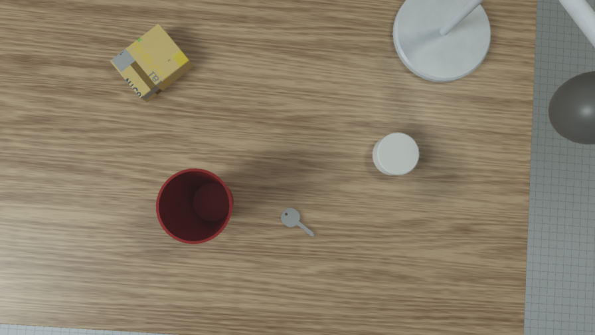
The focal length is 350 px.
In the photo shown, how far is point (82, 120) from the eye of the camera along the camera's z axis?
1.591 ft

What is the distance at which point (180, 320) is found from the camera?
476mm

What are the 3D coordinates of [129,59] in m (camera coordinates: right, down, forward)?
(-0.222, -0.143, 0.467)

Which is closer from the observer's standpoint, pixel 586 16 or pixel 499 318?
pixel 586 16

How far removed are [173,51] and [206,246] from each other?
0.266 meters

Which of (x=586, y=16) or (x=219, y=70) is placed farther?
(x=219, y=70)

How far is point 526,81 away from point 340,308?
42.3 cm

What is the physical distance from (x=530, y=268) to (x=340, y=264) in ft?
3.585

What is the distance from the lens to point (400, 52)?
498 mm

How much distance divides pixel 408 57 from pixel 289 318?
39.8cm

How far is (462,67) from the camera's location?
1.634 ft

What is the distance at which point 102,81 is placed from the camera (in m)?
0.489

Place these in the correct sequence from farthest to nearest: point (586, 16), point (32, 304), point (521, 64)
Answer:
point (521, 64), point (32, 304), point (586, 16)

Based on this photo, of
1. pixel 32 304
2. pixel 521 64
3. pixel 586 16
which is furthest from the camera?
pixel 521 64

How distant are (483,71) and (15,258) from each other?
0.699 meters

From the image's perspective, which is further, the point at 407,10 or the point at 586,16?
the point at 407,10

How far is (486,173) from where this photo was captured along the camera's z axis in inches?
19.91

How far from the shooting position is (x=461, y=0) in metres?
0.503

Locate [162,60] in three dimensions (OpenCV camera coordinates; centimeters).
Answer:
(-18.0, -14.2, 46.9)

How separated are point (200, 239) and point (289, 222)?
0.451 feet

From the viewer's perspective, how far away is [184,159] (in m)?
0.488

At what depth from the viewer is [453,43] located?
0.500m

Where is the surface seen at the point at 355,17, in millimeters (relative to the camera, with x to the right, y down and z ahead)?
(84, -216, 510)
